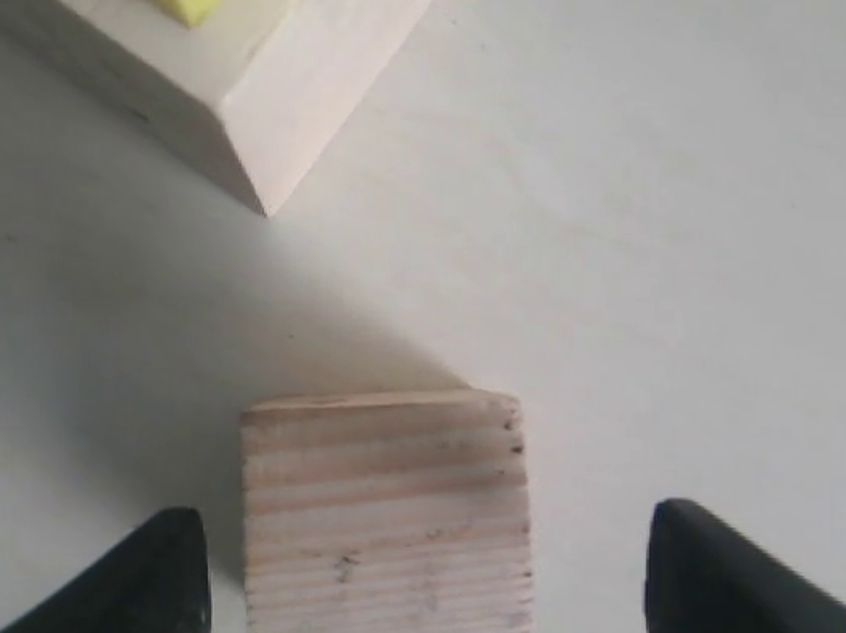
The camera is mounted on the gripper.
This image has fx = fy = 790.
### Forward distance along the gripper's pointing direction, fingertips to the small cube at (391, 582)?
Around 0.6 in forward.

